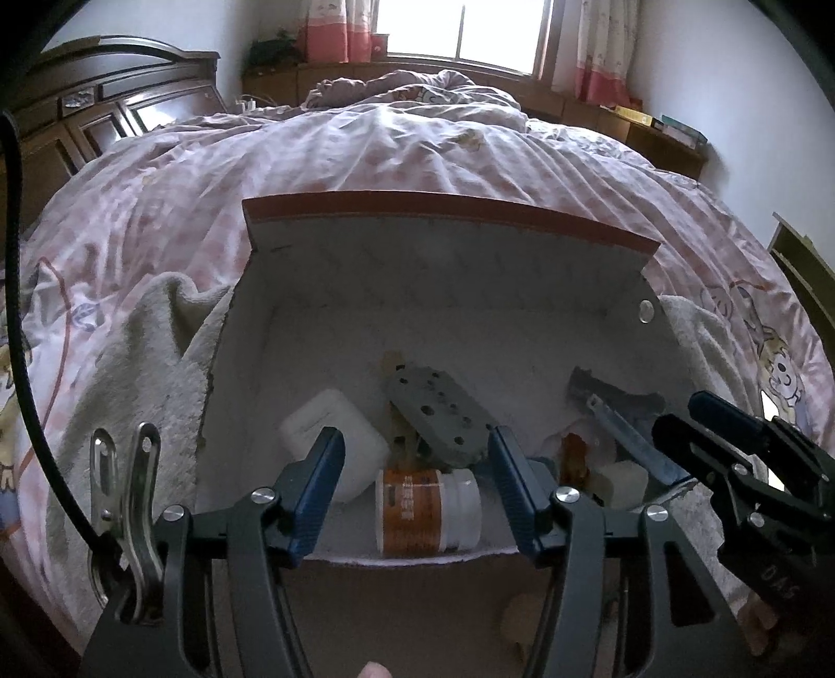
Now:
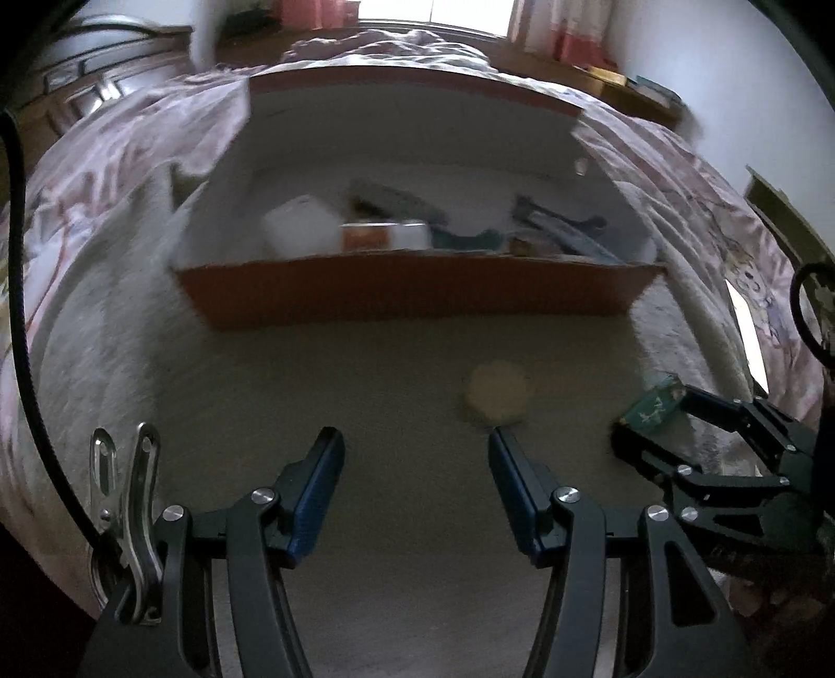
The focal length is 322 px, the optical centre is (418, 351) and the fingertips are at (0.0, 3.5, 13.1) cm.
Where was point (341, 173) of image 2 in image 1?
[369, 327]
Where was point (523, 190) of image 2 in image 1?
[576, 344]
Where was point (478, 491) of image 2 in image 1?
out of view
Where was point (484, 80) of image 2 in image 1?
[537, 211]
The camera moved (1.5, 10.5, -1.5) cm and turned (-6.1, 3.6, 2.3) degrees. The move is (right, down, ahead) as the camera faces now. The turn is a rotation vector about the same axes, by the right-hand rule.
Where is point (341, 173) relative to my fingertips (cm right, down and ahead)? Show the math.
Same point in image 1: (369, 327)
Lens distortion: too large to triangulate
Depth ≈ 22.4 cm
Right of the camera ≈ -6.1 cm
Down from the camera ≈ -14.2 cm
From the fingertips = (right, down, depth) − fingertips = (-6.1, -14.2, 22.4) − (0.0, 3.5, 13.1) = (-6.1, -17.7, 9.3) cm
Would closing now pinch that exact spot? no
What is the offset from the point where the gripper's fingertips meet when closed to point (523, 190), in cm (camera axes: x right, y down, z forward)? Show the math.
Same point in image 1: (576, 344)
Lens distortion: too large to triangulate
Depth ≈ 24.7 cm
Right of the camera ≈ 9.3 cm
Down from the camera ≈ -14.2 cm
From the fingertips = (right, down, depth) − fingertips = (9.3, -14.2, 24.7) − (0.0, 3.5, 13.1) = (9.3, -17.7, 11.6) cm
Would closing now pinch that exact spot? no
